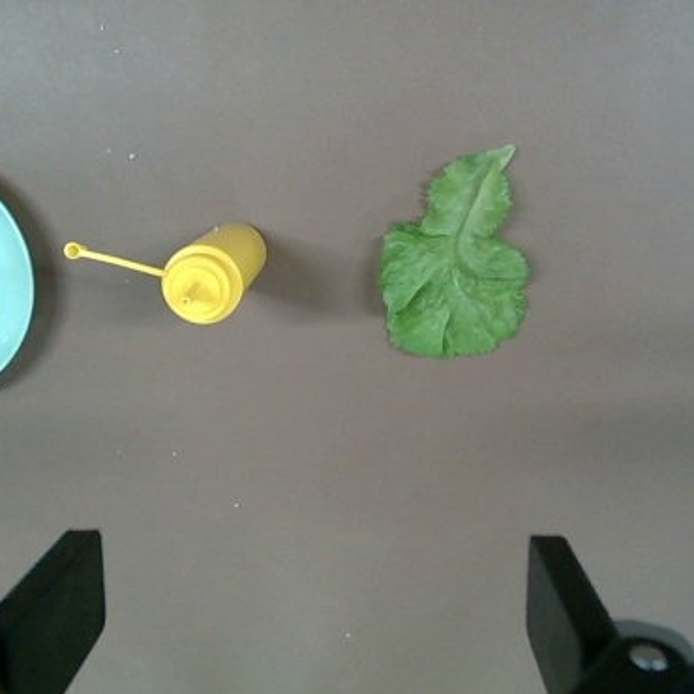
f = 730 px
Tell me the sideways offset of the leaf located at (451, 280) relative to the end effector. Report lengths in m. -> 0.076 meters right
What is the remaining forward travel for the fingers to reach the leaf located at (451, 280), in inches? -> Approx. 15.5 inches
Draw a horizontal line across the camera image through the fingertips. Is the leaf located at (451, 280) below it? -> No
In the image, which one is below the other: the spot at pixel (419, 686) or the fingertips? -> The spot at pixel (419, 686)
